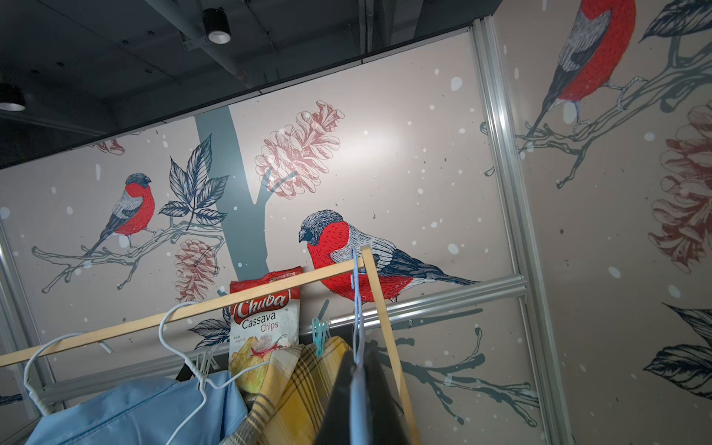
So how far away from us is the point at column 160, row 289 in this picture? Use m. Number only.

0.633

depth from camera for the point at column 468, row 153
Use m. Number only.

0.565

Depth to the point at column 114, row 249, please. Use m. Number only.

0.621

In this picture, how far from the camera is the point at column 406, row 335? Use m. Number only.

0.632

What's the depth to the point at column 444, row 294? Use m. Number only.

0.592

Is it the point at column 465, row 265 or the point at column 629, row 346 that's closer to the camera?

point at column 629, row 346

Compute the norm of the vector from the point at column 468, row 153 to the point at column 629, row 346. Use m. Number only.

0.399

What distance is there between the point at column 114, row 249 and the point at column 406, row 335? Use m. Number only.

0.757

